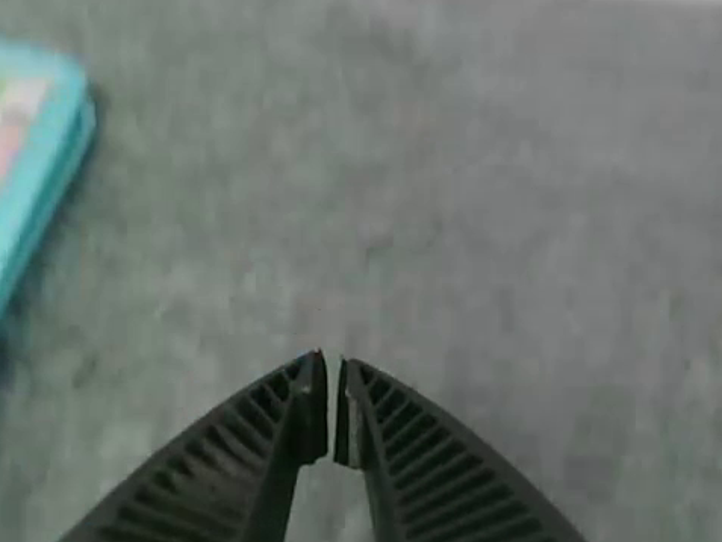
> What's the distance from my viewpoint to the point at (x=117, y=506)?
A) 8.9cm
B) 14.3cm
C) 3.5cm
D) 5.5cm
A)
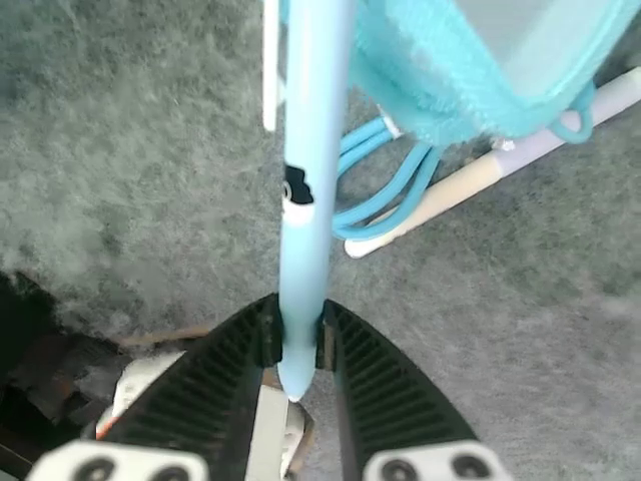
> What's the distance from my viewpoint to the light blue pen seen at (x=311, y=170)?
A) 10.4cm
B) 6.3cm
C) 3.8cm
A)
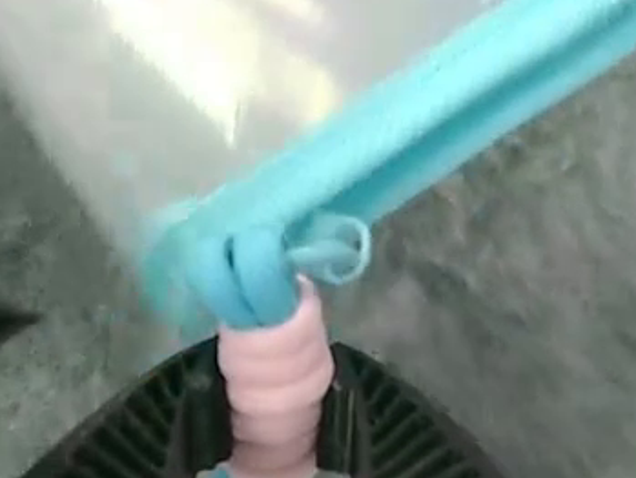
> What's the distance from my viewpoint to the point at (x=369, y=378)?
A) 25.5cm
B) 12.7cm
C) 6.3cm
B)
